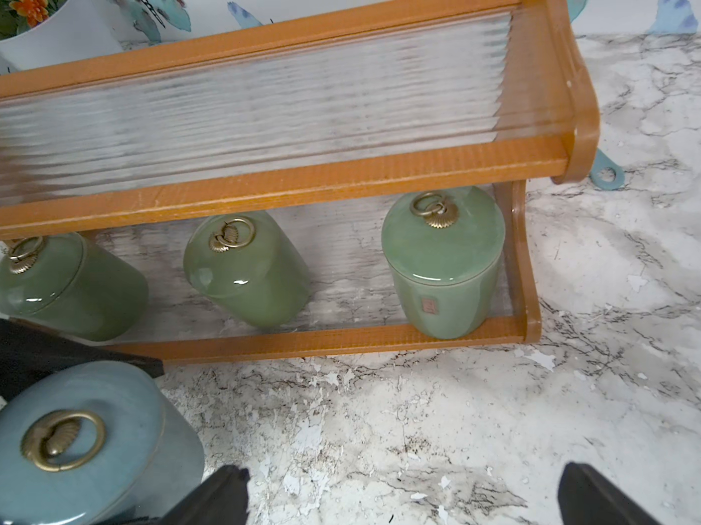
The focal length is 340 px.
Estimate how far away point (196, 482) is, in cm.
20.3
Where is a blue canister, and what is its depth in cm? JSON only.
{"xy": [88, 453], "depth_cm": 14.9}
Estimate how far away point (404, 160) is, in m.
0.170
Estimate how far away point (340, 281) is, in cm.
32.7
